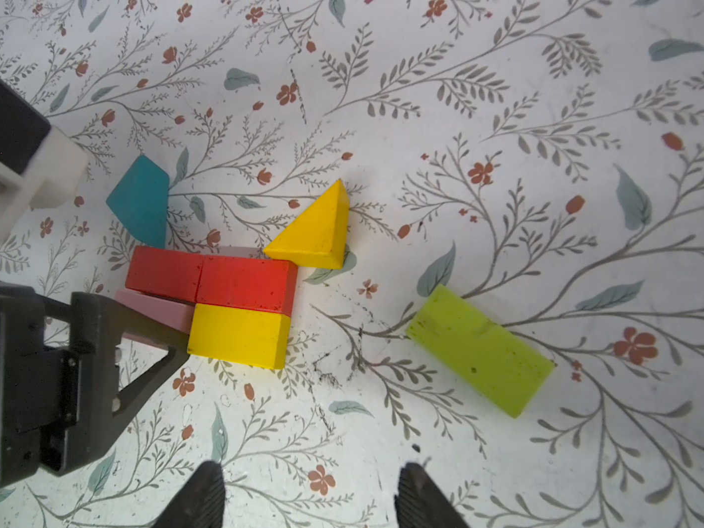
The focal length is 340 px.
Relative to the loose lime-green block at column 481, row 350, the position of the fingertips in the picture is lower.
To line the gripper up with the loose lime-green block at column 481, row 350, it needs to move 80 millimetres right.
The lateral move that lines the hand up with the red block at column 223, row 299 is 55 millimetres left.
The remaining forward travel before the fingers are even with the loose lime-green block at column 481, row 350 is 69 millimetres.
